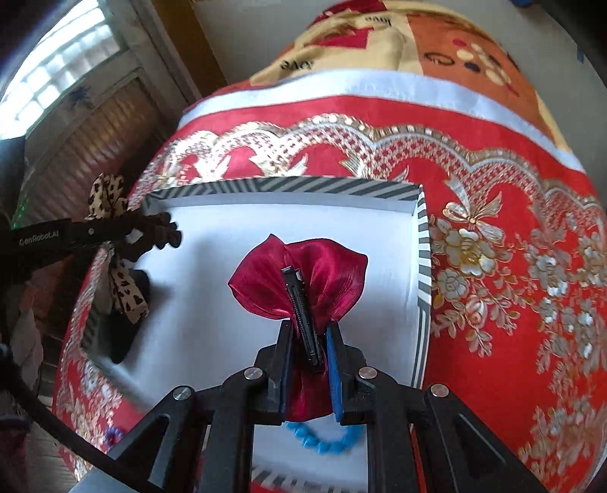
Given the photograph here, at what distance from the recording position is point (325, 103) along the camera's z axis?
22.9cm

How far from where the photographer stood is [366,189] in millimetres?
182

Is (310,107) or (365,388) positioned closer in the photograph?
(365,388)

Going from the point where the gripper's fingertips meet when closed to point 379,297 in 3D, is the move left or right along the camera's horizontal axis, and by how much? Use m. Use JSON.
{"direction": "right", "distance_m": 0.053}

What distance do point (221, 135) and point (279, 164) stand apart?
0.12 m

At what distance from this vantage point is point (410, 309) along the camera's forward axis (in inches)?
6.00

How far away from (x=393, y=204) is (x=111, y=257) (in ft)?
0.81

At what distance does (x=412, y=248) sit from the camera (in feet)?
0.57

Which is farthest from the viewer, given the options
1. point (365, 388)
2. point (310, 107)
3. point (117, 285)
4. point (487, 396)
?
point (310, 107)

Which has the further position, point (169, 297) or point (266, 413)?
point (169, 297)

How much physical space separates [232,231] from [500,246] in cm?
25.9

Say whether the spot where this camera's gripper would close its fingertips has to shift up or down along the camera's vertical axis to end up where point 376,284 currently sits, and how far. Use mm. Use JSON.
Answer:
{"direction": "up", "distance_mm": 25}

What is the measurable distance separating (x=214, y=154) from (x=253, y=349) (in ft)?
0.85

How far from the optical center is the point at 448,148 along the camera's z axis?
0.615 ft

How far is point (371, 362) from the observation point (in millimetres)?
145

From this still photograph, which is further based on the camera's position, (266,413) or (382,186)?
(382,186)

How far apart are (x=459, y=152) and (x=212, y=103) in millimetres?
371

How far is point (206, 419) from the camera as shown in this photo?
0.207ft

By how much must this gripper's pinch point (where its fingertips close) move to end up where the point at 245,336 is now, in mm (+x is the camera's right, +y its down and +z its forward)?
(-48, 16, 44)

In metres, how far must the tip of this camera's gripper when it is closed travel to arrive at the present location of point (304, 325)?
0.02

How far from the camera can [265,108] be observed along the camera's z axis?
26.4cm

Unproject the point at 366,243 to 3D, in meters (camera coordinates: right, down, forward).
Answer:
(0.050, -0.021, 0.186)

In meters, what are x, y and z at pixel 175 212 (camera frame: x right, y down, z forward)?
(-0.168, -0.073, 0.265)

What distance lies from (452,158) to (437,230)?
8.8cm

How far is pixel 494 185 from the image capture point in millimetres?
171

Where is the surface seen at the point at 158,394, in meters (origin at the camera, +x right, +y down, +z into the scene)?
(-0.137, 0.117, 0.163)

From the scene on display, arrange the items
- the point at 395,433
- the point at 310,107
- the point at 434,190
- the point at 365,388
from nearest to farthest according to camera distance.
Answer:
the point at 395,433 < the point at 365,388 < the point at 434,190 < the point at 310,107
